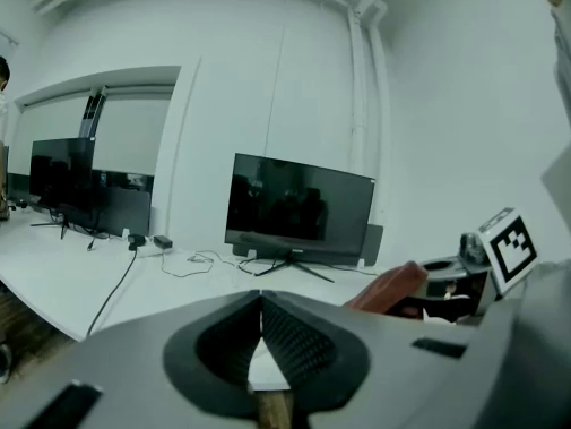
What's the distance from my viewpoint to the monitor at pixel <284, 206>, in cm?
Roughly 67.2 centimetres.
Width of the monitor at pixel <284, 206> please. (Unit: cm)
It measures about 36.7 centimetres.
